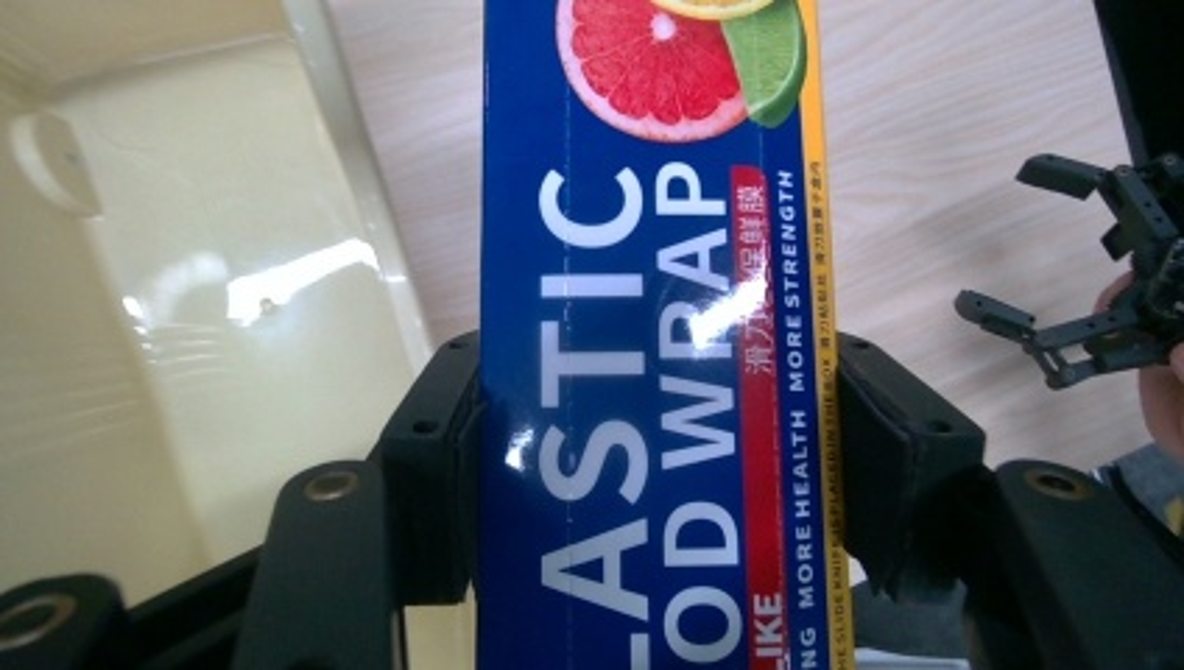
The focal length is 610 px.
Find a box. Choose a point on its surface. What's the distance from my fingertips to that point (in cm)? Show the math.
Where the fingertips would meet: pixel (644, 375), depth ≈ 11.4 cm
Box: pixel (663, 559), depth ≈ 8.2 cm
Ahead = object depth - fingertip depth = 8.2 - 11.4 = -3.2 cm
Right of the fingertips ≈ 0.0 cm
Down from the fingertips ≈ 2.3 cm
Distance = √(ahead² + right² + down²) = √((-3.2)² + 0.0² + 2.3²) = 3.9 cm
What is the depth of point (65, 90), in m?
0.308
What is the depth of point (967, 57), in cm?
43.5
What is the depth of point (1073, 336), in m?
0.326
